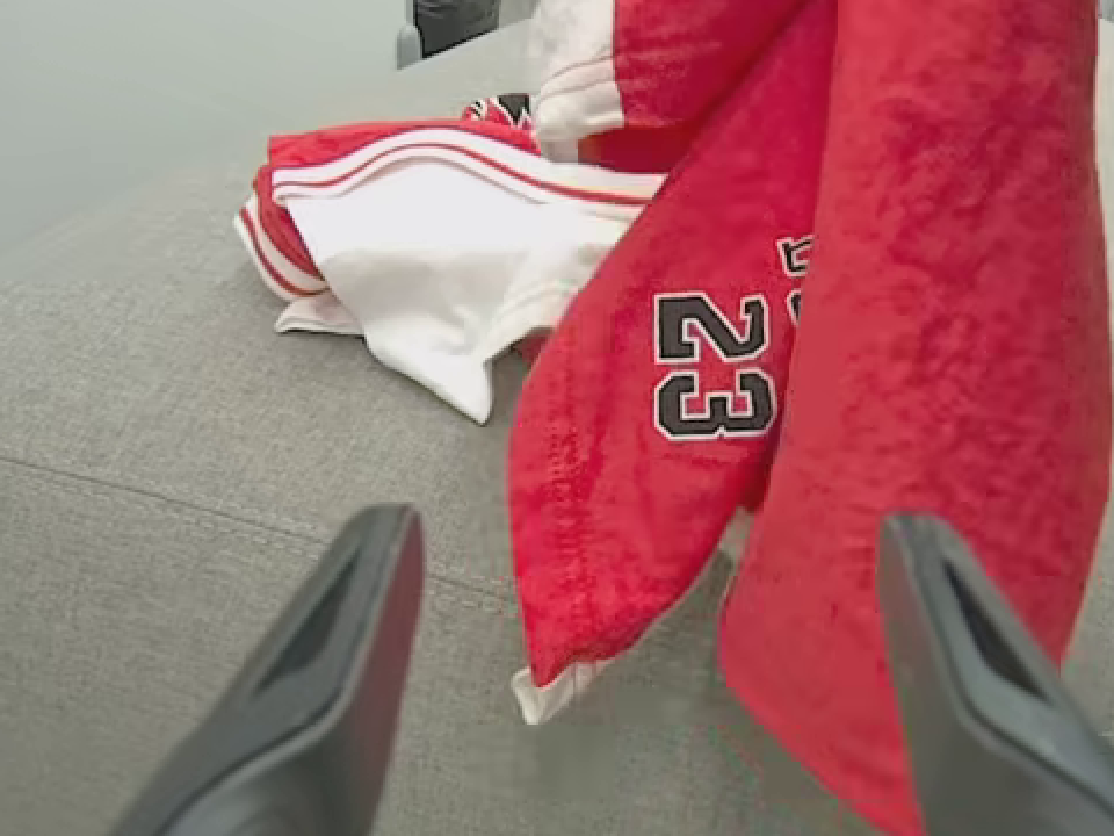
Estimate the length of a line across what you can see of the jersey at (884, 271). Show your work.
Actual span: about 11.7 cm
Edge pixels: (604, 259), (1104, 281)
Span in pixels = sqrt((1104 - 604)^2 + (281 - 259)^2) = 500 px
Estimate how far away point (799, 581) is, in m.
0.260
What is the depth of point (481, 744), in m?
0.331
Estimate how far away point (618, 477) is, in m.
0.287
